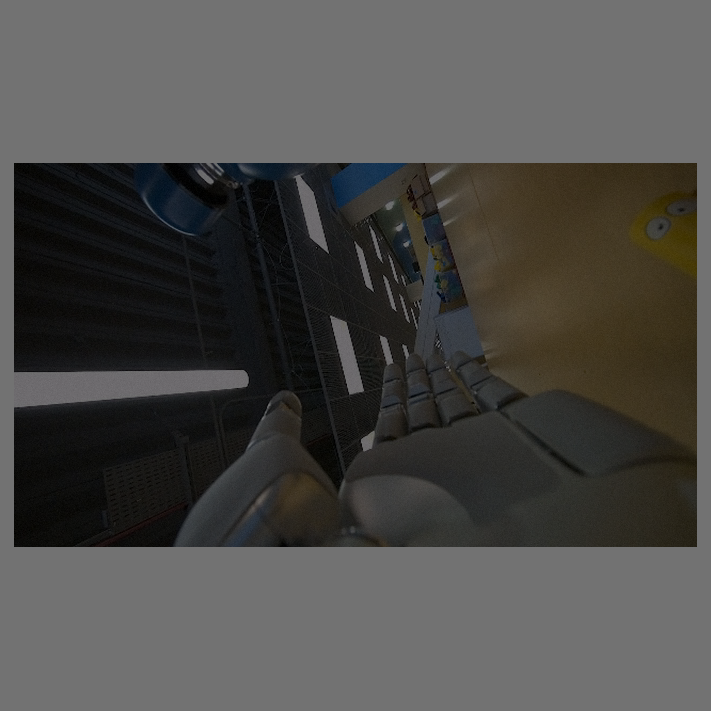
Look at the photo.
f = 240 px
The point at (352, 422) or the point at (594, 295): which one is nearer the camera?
That's the point at (594, 295).
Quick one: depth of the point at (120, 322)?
It's about 2.28 meters away.
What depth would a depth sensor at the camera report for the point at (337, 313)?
Somewhere near 4.03 meters.
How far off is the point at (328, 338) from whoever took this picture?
The point at (328, 338) sits about 3.58 meters away.
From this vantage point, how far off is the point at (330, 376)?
Maybe 3.36 meters.
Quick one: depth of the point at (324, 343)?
Depth: 3.43 meters.
